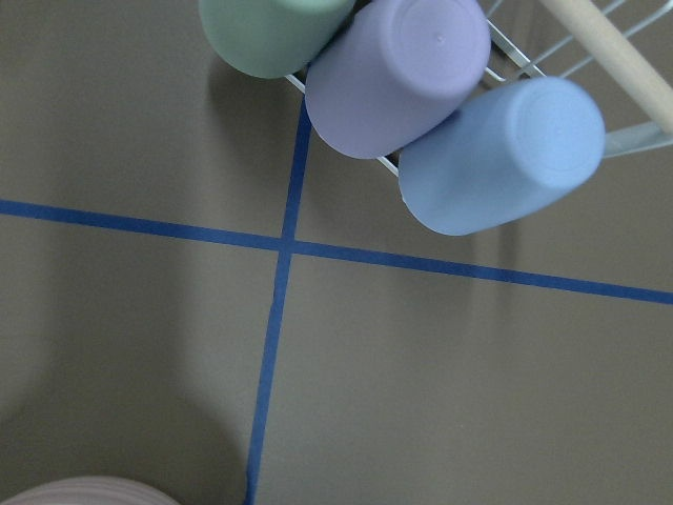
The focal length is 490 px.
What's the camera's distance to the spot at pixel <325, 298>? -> Around 37.4 centimetres.
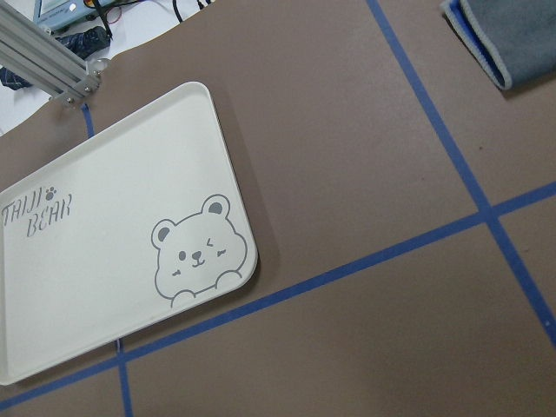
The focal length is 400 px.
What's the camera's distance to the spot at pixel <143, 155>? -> Around 50.2 centimetres.
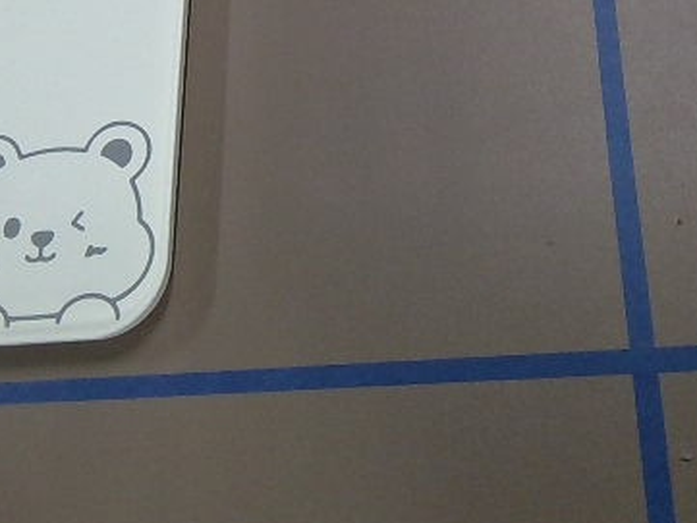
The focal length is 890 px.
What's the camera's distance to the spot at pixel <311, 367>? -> Around 39.1 centimetres.
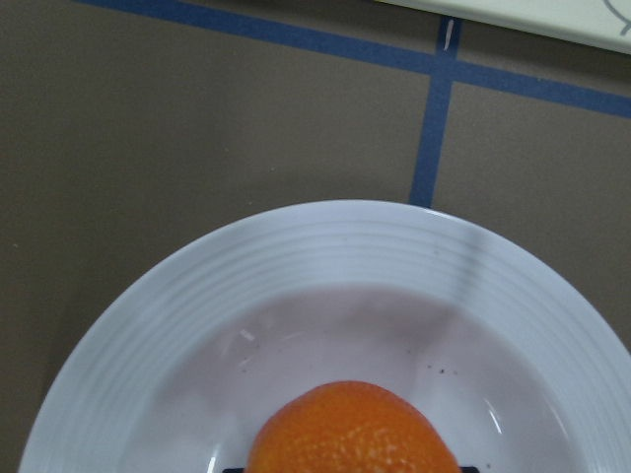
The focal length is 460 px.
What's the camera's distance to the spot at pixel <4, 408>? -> Around 18.1 centimetres.
